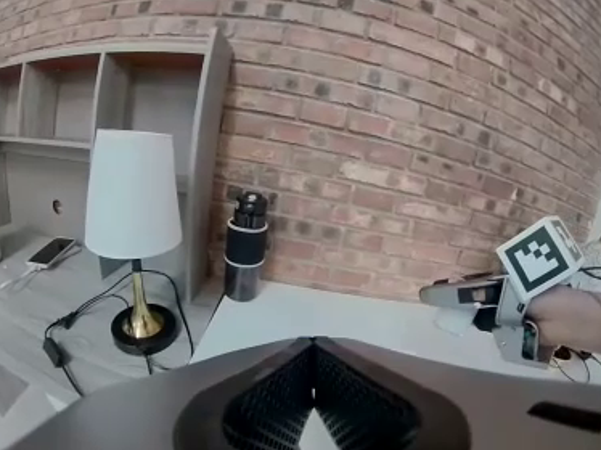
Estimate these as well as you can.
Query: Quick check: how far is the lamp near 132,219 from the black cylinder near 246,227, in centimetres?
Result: 23.7
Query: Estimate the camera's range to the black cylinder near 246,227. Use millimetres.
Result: 502
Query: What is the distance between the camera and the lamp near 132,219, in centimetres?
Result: 29.3
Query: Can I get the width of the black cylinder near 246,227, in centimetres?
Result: 8.8
